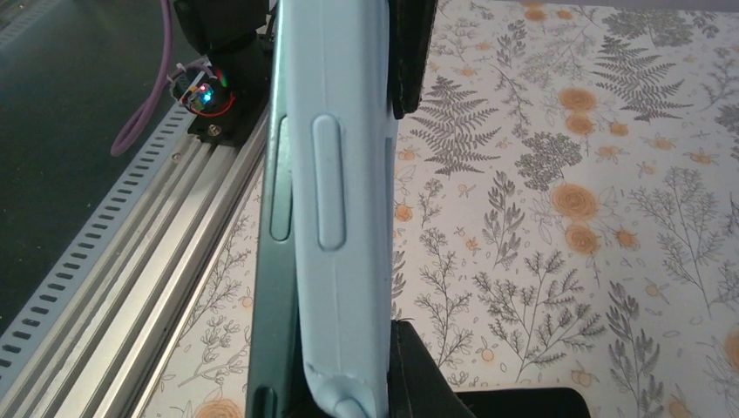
Q: distance the surface at (239,286) and the surface at (464,69)
I need it in centimetres. Format: JSON
A: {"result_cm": 36.7}
Q: Tell me how far it is between the surface at (189,51) and the surface at (693,151). I need it in centimetres. Format: JSON
A: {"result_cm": 63.0}
Q: Which one is closer up, the surface at (682,362) or the surface at (189,51)? Format: JSON
A: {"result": "surface at (682,362)"}
Q: Need the closer of the surface at (464,69) and the surface at (77,283) to the camera. Format: JSON
A: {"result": "surface at (77,283)"}
Q: What is the depth value of the surface at (239,286) (centimetres)? Format: JSON
A: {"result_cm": 33.3}
Q: Give the depth of the surface at (693,151) relative to the camera. I need it in centimetres. Format: JSON
A: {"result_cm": 37.6}
Q: I'd like the distance from the camera to the surface at (561,198). I need it in centimetres. Format: JSON
A: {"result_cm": 35.8}
